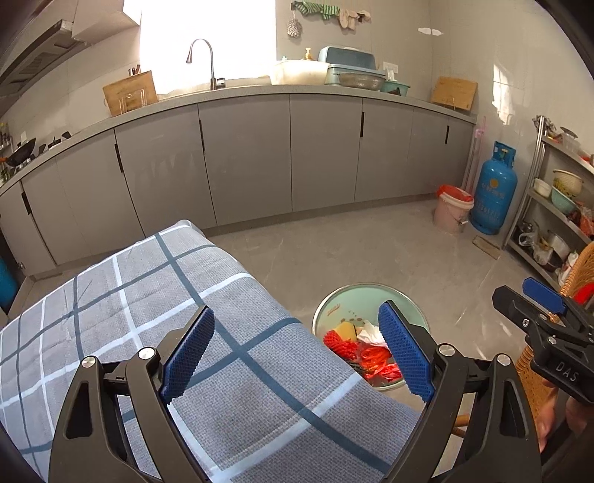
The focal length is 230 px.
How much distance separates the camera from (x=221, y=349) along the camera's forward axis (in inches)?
9.05

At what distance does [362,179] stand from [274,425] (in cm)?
134.8

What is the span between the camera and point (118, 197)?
0.898m

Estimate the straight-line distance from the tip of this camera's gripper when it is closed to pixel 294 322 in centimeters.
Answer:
15.0

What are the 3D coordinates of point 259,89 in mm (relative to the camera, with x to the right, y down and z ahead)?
(-155, -685, 848)

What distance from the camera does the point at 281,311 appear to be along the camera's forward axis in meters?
0.280

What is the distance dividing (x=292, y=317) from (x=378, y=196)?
1.342m

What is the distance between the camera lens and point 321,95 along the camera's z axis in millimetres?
946

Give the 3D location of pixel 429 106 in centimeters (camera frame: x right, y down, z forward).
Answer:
(88.1, -89.5, 110.7)

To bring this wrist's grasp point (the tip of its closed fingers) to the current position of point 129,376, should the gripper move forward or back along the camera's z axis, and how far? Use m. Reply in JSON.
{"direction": "back", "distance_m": 0.079}

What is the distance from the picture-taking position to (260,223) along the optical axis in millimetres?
1292

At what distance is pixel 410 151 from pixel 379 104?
41.5 cm

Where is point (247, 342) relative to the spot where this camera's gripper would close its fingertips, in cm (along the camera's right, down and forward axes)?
(-5.2, 7.6, 10.8)

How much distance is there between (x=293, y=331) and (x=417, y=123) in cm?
150.5

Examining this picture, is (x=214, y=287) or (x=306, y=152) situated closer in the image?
(x=214, y=287)

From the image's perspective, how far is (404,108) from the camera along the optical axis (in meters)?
1.093

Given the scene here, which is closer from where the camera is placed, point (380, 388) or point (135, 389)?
point (135, 389)

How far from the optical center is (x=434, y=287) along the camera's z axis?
91.9 centimetres

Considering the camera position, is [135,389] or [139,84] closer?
[135,389]

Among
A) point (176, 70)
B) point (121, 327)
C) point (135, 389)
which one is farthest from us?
point (176, 70)

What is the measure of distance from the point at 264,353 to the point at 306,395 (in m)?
0.066

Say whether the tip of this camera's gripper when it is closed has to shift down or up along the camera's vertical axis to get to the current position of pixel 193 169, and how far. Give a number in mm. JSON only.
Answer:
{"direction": "up", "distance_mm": 387}

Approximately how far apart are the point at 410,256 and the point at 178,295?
44.07 inches

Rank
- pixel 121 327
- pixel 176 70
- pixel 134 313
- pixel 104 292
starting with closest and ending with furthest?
pixel 121 327
pixel 134 313
pixel 104 292
pixel 176 70

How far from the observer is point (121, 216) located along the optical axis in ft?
3.141

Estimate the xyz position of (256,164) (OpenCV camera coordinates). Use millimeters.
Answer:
(-186, -388, 1073)

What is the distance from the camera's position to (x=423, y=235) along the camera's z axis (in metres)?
1.246
